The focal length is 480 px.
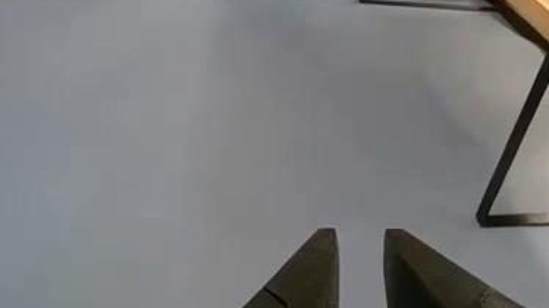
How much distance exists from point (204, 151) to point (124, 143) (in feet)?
0.195

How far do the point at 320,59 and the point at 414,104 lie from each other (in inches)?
4.38

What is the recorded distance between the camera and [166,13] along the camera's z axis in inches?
21.55

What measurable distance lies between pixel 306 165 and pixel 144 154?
11.7 cm

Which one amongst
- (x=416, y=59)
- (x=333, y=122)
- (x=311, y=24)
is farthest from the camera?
(x=311, y=24)

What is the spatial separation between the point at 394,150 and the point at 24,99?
11.75 inches

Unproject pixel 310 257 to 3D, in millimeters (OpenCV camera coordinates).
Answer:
(7, 19, 88)

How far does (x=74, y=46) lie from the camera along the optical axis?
478 mm

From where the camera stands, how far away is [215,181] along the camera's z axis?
0.339 metres

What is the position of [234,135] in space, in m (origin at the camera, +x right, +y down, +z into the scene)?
(-0.030, -0.014, 0.382)

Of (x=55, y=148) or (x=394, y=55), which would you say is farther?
(x=394, y=55)

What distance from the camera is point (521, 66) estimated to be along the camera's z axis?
51.1cm

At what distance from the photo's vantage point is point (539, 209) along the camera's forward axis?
13.02 inches

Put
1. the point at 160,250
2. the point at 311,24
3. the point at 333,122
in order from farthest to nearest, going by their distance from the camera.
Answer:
1. the point at 311,24
2. the point at 333,122
3. the point at 160,250

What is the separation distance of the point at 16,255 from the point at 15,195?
0.170ft

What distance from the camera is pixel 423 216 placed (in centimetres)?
32.1

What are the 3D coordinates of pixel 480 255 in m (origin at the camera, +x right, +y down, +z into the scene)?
(0.134, 0.066, 0.295)

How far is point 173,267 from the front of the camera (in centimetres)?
28.0

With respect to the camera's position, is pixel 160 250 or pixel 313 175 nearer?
pixel 160 250

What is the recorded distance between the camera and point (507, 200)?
338 mm

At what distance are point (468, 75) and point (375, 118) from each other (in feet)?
0.481

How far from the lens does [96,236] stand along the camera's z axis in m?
0.296

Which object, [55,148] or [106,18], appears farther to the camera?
[106,18]
